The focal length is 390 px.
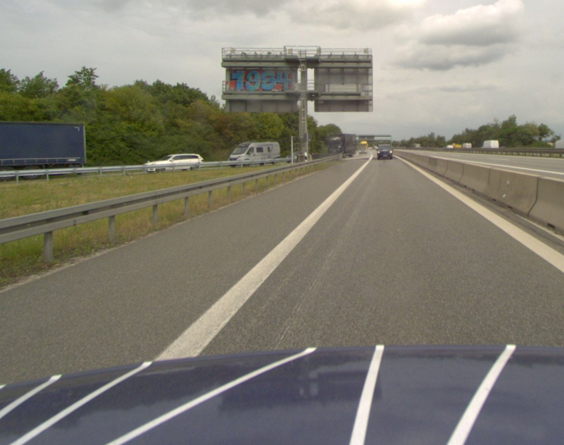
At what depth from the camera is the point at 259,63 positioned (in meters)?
36.5

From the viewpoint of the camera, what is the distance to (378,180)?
58.1 feet

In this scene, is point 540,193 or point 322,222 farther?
point 322,222

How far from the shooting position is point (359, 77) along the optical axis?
35.8m

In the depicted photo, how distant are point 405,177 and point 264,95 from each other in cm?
2229

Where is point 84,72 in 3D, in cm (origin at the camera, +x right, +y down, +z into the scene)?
(-1972, -1575, 4417)

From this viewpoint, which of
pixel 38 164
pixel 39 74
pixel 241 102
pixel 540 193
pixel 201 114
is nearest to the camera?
pixel 540 193

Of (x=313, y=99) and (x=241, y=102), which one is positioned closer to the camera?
(x=313, y=99)

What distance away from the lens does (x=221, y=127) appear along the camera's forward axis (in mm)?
52607

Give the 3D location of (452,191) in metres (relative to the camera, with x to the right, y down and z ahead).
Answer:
(5.90, -0.95, 12.62)

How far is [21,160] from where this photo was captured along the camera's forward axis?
30994 millimetres

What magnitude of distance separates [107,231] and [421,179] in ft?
43.0

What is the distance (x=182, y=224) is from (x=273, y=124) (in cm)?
4958

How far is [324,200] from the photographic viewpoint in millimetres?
12415

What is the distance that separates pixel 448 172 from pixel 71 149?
2749 cm

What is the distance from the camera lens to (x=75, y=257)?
777 cm

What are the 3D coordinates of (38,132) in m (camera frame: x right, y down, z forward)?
(-16.20, -6.49, 31.13)

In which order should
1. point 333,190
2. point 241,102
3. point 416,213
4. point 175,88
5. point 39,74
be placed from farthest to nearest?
point 175,88 > point 39,74 > point 241,102 > point 333,190 > point 416,213

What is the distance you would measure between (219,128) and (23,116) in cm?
1951

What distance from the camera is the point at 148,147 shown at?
139ft

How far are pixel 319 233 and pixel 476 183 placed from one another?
6673mm

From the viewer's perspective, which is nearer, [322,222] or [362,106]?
[322,222]

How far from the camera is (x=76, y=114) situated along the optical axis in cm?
4002
